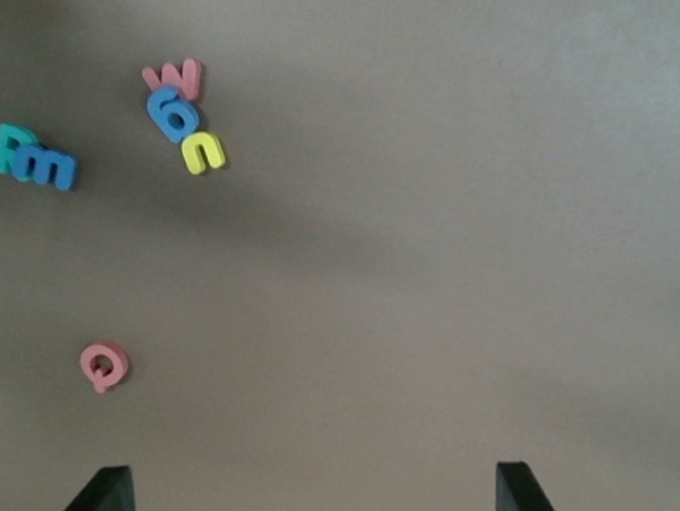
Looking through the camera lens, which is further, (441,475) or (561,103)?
(441,475)

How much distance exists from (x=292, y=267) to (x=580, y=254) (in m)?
0.184

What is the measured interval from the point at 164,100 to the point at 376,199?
143 mm

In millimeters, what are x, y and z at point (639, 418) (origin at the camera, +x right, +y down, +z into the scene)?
(198, 108, 400)

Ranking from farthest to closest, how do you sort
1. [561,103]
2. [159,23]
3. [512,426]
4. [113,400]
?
1. [113,400]
2. [512,426]
3. [159,23]
4. [561,103]

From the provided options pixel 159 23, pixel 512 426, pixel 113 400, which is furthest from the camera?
pixel 113 400

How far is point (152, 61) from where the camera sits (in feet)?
1.259

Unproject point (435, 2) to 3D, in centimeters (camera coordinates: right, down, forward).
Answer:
(5.5, -14.5, 34.8)

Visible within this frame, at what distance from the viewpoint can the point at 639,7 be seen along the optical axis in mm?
332

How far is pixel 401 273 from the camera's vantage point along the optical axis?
0.398 m

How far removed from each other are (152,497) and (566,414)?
1.037 ft

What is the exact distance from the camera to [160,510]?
0.482 metres

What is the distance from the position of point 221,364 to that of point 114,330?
3.16 inches

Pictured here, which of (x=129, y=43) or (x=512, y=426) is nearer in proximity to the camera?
(x=129, y=43)

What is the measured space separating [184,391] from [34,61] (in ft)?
0.800

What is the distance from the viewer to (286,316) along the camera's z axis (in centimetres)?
41.9

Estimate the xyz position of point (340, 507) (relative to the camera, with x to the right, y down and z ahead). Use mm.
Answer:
(0, 186, 456)

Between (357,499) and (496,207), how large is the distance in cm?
23.7

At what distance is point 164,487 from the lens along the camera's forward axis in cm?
47.6

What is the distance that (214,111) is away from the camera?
1.270 feet

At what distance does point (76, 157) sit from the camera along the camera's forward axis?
0.410m

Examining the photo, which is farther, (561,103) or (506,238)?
(506,238)

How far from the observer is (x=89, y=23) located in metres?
0.383
